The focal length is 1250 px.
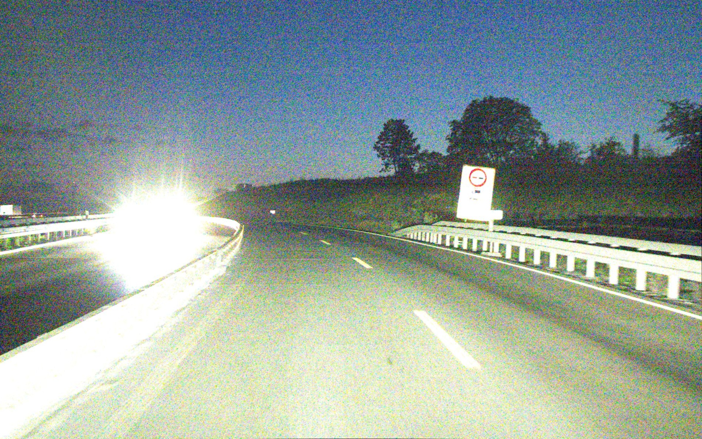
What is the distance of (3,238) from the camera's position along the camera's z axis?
118 feet

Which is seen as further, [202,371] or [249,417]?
[202,371]

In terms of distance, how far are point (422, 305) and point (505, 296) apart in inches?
96.3

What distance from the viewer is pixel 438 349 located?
13250 mm

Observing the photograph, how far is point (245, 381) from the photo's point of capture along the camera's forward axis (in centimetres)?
1083

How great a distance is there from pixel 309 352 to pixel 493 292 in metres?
9.46

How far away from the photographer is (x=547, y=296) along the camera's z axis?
20.8m

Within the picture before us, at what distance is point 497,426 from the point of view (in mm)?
8682

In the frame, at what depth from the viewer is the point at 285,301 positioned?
63.7 ft

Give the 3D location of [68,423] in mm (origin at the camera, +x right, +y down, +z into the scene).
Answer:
(-1937, 1432, 8655)

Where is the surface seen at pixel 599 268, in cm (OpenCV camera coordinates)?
(544, 115, 2713)

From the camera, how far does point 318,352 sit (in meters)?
12.9

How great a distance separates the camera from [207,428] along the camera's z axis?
337 inches

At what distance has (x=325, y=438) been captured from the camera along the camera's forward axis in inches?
323

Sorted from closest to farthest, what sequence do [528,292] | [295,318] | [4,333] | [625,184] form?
[4,333], [295,318], [528,292], [625,184]

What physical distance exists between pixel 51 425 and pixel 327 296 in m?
12.0

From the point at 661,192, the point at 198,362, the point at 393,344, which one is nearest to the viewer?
the point at 198,362

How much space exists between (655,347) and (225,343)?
186 inches

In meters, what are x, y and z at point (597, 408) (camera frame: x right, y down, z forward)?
(1.88, 1.45, 9.46)

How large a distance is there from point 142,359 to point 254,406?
311 cm

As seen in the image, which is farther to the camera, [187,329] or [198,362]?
[187,329]

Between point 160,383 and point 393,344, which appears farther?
point 393,344

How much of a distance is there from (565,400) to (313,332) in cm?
547
